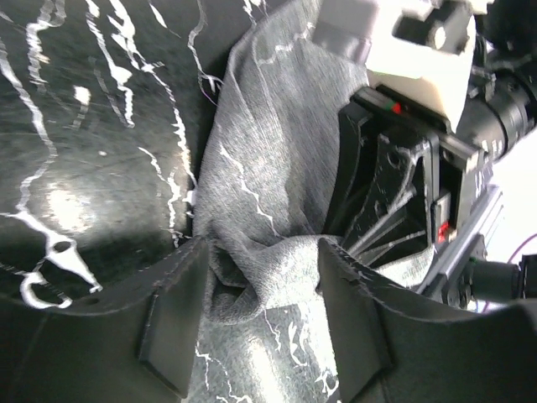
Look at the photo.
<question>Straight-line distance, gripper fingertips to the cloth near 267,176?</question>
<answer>approx 67 millimetres</answer>
